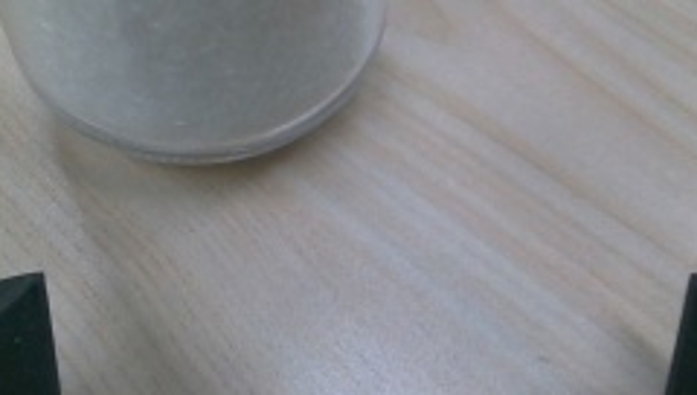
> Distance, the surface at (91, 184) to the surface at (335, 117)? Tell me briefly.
Estimated: 5.7 centimeters.
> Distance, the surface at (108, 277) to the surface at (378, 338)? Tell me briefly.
Estimated: 5.5 centimeters.
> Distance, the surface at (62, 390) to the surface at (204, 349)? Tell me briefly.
Estimated: 2.7 centimeters.
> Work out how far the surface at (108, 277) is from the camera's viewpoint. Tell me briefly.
Close to 12.3 centimeters.
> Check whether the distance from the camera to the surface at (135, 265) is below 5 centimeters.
Nope
